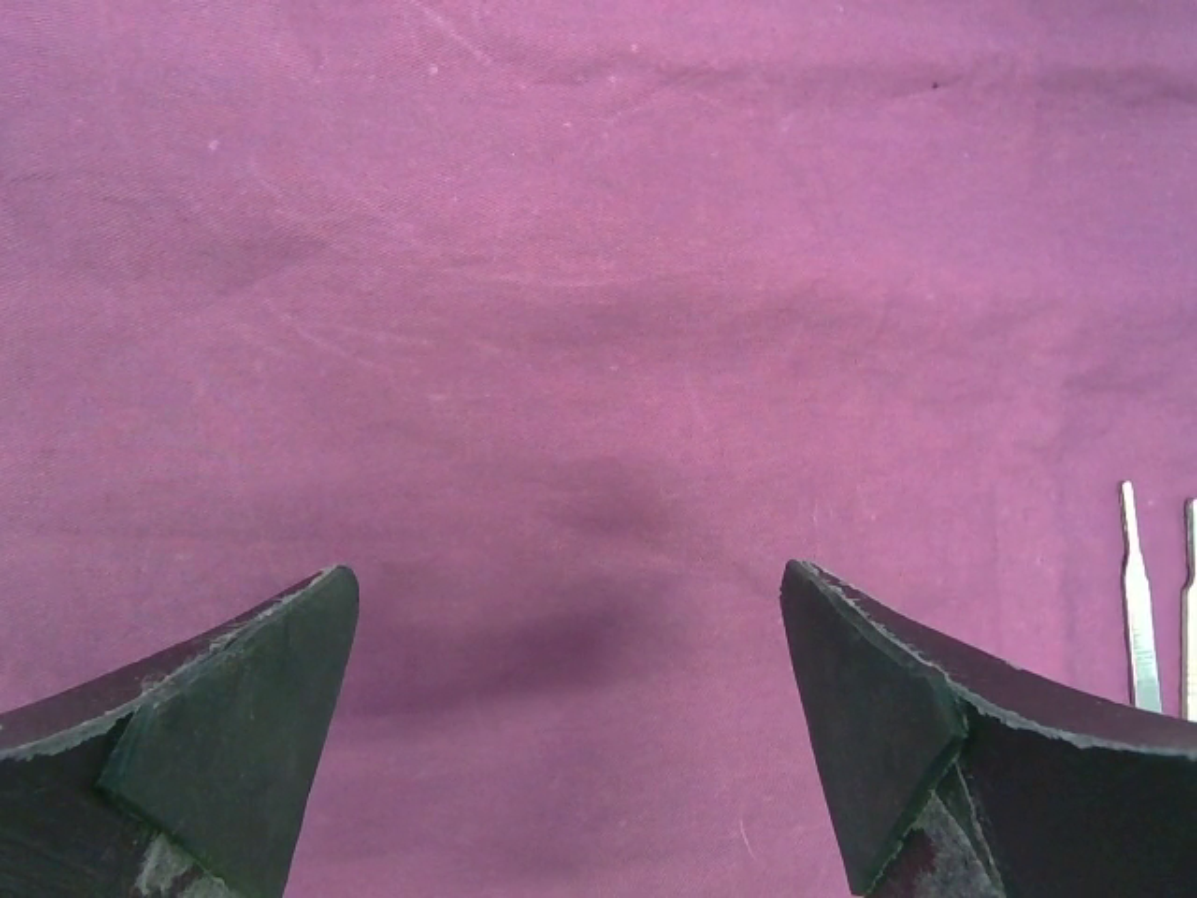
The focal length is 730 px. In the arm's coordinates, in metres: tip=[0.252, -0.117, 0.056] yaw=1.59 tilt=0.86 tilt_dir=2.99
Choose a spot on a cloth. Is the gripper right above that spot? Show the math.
Cloth: at (554, 317)
Spot straight below the gripper: (543, 549)
Gap right in the picture ≈ 0.002 m
Gap up in the picture ≈ 0.060 m
Picture right, in the arm's axes = (cos(yaw), sin(yaw)) = (cos(1.59), sin(1.59)) = (-0.019, 1.000)
Picture up, in the arm's axes = (-sin(yaw), cos(yaw)) = (-1.000, -0.019)
Move = gap right * picture right + gap up * picture up = 0.002 * (-0.019, 1.000) + 0.060 * (-1.000, -0.019) = (-0.060, 0.001) m
Target = tip + move = (0.252, -0.117) + (-0.060, 0.001) = (0.192, -0.116) m
Length of the move = sqrt((-0.060)^2 + 0.001^2) = 0.060 m
Lined up (within 0.02 m)? 0.060 >= 0.02, so no
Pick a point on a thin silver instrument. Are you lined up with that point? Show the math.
Thin silver instrument: at (1141, 627)
Spot straight below the gripper: (543, 549)
Gap right in the picture ≈ 0.197 m
Gap up in the picture ≈ -0.030 m
Picture right, in the arm's axes = (cos(yaw), sin(yaw)) = (cos(1.59), sin(1.59)) = (-0.019, 1.000)
Picture up, in the arm's axes = (-sin(yaw), cos(yaw)) = (-1.000, -0.019)
Move = gap right * picture right + gap up * picture up = 0.197 * (-0.019, 1.000) + (-0.030) * (-1.000, -0.019) = (0.026, 0.198) m
Target = tip + move = (0.252, -0.117) + (0.026, 0.198) = (0.278, 0.081) m
Length of the move = sqrt(0.026^2 + 0.198^2) = 0.200 m
Lined up (within 0.02 m)? 0.200 >= 0.02, so no
